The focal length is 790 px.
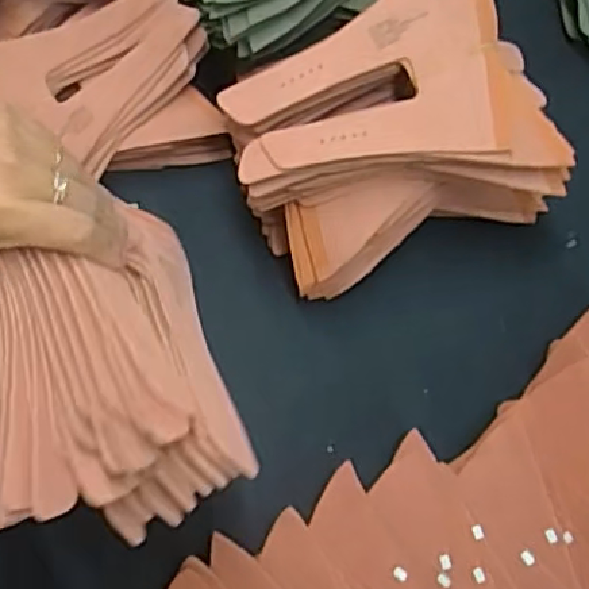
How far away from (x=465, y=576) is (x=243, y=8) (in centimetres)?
38.8

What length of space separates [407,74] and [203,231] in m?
0.20

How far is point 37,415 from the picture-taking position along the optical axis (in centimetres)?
34.3

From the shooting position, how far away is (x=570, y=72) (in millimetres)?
650

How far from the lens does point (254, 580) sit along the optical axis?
491mm

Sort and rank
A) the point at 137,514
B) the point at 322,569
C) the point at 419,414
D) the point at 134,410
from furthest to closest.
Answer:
the point at 419,414, the point at 322,569, the point at 137,514, the point at 134,410

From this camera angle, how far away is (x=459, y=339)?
1.965 feet

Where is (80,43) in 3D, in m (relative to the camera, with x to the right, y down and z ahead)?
(-0.167, -0.196, 0.608)

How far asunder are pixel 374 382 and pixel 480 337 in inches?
3.40

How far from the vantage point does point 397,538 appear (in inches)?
20.11

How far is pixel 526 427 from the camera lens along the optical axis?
0.53 metres

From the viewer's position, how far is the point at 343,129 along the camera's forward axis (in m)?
0.51

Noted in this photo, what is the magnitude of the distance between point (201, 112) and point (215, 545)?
322 millimetres

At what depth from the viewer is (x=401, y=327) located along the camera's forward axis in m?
0.60

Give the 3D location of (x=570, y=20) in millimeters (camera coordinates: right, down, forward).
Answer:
(235, -233, 657)

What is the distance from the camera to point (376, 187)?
1.770 ft

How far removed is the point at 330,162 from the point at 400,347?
16.7 cm

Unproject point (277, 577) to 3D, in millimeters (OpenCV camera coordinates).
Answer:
(-10, 170, 497)

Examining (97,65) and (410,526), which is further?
(97,65)

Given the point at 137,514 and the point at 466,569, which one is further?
the point at 466,569

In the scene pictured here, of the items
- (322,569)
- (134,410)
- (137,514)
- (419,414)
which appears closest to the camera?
(134,410)

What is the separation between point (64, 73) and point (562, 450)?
45.4 cm

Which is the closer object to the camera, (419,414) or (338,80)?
(338,80)
